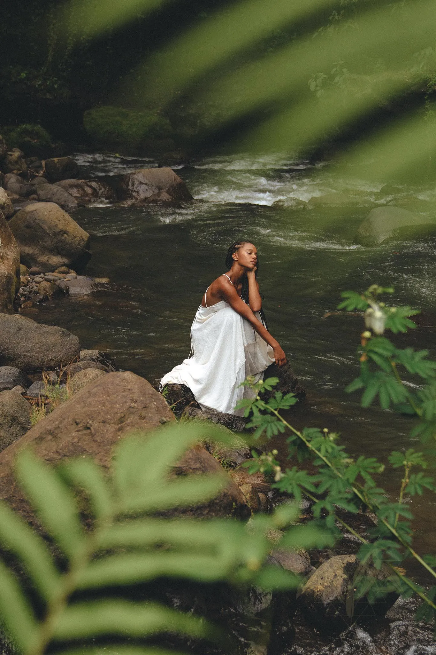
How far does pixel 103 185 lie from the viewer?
1341cm

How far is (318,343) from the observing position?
271 inches

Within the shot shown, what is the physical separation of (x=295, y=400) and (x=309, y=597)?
4.21 feet

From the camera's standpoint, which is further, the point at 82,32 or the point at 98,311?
the point at 82,32

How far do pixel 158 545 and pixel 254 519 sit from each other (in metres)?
1.89

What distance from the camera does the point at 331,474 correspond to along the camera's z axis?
6.15ft

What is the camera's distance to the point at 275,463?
6.80 ft

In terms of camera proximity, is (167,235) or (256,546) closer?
(256,546)

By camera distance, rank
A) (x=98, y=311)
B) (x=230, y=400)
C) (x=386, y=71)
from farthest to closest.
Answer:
(x=386, y=71)
(x=98, y=311)
(x=230, y=400)

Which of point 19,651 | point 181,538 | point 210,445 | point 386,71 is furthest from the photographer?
point 386,71

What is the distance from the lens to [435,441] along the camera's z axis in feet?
15.3

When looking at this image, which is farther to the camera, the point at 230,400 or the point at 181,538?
the point at 230,400

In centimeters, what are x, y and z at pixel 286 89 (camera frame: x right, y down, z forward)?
(232, -798, 2086)

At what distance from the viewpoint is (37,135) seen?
688 inches

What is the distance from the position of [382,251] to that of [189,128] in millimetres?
11319

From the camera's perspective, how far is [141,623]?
83cm

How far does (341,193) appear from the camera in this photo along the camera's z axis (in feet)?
44.9

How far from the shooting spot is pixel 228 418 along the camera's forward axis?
5062 mm

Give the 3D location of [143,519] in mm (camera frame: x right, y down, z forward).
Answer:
(-161, 415, 1343)

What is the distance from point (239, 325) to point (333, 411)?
1.18 meters

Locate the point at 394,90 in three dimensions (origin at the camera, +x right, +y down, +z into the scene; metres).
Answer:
(4.51, -6.05, 15.85)

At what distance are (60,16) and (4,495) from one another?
2197 cm

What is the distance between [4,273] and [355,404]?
4.34m
